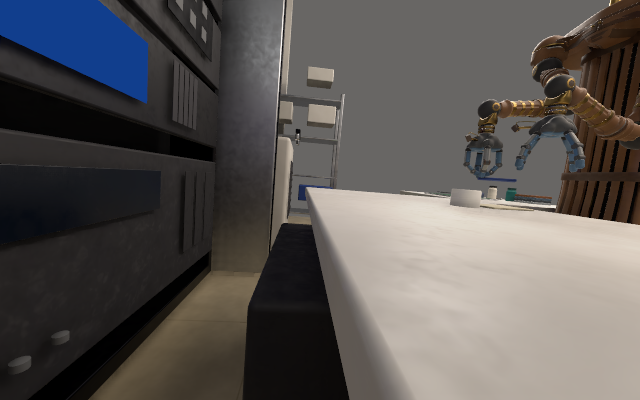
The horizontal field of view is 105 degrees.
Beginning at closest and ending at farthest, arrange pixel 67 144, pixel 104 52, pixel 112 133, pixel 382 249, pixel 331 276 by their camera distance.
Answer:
pixel 331 276
pixel 382 249
pixel 67 144
pixel 104 52
pixel 112 133

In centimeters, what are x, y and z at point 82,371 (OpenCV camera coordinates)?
(-81.1, 58.6, 83.7)

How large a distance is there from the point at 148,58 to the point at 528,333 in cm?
124.6

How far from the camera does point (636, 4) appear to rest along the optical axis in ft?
3.391

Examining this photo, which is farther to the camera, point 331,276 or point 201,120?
point 201,120

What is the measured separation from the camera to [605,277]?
0.206 m

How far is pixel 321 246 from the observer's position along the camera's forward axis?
0.999 ft

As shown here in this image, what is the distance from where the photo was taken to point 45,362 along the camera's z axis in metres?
0.615

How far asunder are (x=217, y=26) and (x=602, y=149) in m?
2.239

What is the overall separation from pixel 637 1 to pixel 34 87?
2.123m

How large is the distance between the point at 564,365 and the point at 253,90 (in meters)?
2.043

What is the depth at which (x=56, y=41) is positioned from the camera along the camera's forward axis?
559 millimetres

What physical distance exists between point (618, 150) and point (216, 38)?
223.4 cm

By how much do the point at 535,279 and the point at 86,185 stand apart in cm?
93.7

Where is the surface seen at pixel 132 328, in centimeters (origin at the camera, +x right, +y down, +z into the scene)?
(-82.2, 56.3, 107.4)

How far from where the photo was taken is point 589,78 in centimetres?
127.1

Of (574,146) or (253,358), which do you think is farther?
(574,146)

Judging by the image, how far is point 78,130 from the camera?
3.391ft

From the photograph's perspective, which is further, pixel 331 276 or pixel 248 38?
pixel 248 38

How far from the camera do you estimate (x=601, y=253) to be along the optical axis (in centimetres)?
29.9

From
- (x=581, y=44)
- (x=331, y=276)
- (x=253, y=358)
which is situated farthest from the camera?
(x=581, y=44)

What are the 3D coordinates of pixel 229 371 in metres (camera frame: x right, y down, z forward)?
(-0.364, 0.690, 0.986)

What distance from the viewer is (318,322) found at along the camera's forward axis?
1.615ft
